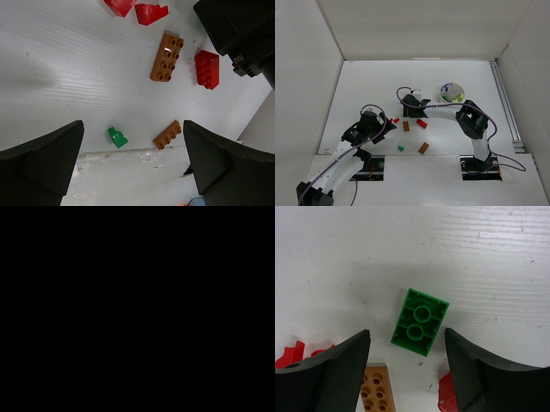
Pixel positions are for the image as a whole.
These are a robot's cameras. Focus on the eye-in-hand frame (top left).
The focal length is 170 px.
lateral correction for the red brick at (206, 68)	Right: 5 inches
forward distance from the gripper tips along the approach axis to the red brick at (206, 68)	5 inches
